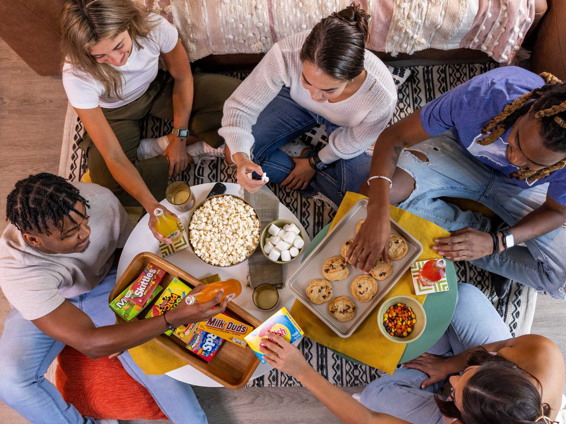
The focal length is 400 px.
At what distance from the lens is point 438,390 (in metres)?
1.79

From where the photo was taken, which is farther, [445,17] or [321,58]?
[445,17]

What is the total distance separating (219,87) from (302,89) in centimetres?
57

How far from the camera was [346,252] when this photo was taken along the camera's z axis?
1603 millimetres

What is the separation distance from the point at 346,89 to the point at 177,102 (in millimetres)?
938

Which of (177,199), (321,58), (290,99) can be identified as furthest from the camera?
(290,99)

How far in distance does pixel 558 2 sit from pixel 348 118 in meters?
1.25

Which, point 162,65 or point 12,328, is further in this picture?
point 162,65

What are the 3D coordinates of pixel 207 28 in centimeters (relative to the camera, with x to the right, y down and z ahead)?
(-37, -91, 199)

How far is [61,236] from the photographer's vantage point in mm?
1378

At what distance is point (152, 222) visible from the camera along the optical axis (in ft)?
5.33

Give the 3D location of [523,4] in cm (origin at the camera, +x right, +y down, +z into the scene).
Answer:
(115, -100, 196)

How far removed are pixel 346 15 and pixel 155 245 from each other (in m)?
1.15

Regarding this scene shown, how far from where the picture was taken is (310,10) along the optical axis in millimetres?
1933

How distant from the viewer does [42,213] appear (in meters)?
1.34

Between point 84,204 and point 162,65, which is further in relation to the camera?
point 162,65

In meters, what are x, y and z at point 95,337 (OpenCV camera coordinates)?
(-0.70, 0.47, 1.49)

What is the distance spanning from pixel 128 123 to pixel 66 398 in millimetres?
1417

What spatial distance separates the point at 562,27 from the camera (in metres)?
1.99

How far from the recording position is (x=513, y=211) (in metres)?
1.84

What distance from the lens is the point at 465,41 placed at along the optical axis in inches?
82.8

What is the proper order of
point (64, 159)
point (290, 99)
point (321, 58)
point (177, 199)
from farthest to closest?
point (64, 159), point (290, 99), point (177, 199), point (321, 58)

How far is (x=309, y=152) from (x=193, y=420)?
4.84 ft
